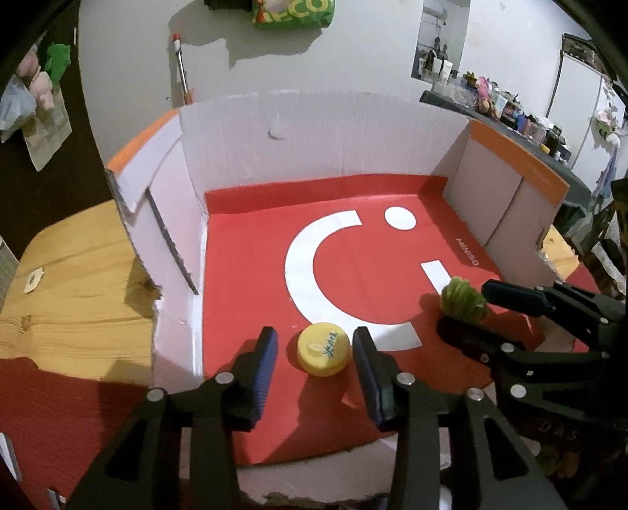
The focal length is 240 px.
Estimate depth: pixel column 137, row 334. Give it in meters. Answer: 0.139 m
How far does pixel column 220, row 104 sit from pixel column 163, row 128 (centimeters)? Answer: 5.5 cm
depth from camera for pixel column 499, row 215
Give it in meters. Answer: 0.178 m
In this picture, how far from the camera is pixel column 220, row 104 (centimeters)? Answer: 13.8 cm
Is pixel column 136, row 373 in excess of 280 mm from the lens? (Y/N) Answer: N
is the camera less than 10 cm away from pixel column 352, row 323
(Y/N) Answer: N
